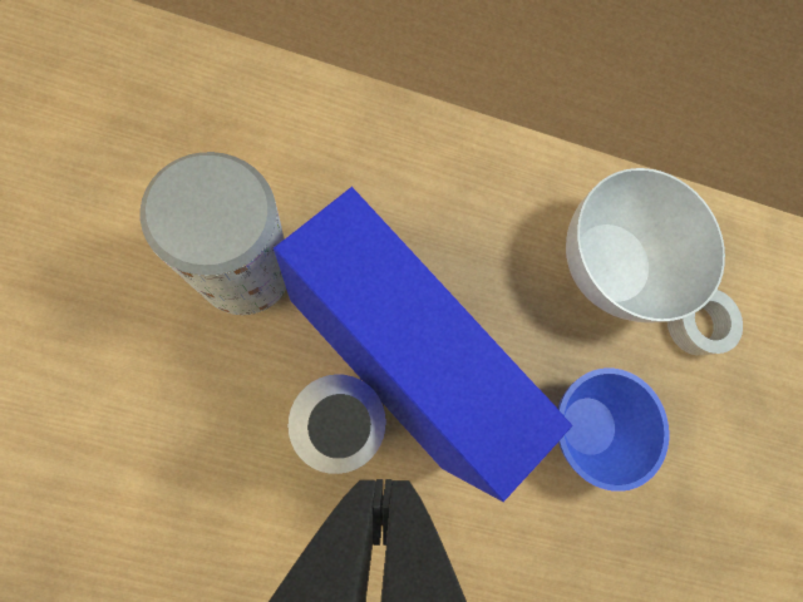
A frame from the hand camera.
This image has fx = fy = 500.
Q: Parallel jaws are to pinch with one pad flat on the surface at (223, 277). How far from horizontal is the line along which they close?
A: 1°
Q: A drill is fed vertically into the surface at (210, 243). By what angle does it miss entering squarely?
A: 0°
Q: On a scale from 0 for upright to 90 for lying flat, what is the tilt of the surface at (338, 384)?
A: 29°
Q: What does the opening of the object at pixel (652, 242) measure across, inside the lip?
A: 11 cm
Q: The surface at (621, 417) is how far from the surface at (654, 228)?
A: 15 cm
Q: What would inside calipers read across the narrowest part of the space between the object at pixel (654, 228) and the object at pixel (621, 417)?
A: 4 cm
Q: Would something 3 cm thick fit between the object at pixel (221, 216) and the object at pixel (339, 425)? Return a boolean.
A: true
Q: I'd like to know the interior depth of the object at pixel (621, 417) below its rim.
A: 3 cm
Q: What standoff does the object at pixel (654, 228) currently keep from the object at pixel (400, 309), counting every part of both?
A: 10 cm
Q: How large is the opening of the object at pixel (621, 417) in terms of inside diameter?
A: 7 cm
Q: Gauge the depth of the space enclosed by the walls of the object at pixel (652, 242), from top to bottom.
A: 5 cm
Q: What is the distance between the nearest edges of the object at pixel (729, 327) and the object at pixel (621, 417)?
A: 7 cm
